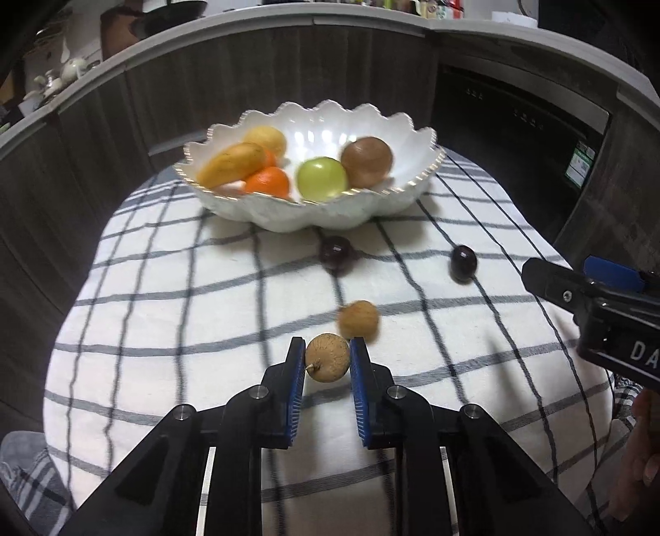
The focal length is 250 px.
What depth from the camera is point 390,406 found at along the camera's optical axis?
0.071 m

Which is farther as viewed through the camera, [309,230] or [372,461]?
[309,230]

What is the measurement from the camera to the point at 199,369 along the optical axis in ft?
0.470

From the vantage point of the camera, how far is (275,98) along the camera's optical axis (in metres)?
0.614

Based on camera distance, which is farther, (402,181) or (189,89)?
(189,89)

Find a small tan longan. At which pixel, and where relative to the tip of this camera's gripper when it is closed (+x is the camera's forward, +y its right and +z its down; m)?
(327,356), offset (-0.024, 0.000, -0.001)

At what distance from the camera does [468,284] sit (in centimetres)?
18.9

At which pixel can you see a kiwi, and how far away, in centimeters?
(366,161), 22.5 centimeters

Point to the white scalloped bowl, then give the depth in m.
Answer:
(392, 193), 0.170 m

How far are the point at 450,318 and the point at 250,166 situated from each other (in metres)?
0.207

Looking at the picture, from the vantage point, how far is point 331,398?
13.5cm

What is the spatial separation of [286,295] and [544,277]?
0.167 meters

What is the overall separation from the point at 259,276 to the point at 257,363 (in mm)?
72

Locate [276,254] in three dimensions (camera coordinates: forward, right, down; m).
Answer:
(0.210, -0.042, -0.021)

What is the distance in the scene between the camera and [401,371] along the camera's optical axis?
0.145 m

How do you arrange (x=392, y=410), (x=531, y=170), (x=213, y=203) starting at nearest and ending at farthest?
(x=392, y=410) < (x=213, y=203) < (x=531, y=170)

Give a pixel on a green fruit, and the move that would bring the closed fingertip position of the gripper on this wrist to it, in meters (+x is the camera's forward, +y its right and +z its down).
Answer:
(322, 177), offset (0.079, -0.004, -0.124)

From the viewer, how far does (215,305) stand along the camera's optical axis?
176mm

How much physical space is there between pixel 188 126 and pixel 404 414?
2.913ft

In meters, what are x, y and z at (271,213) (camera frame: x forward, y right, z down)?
(0.166, -0.038, -0.045)

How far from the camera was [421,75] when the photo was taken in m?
0.588
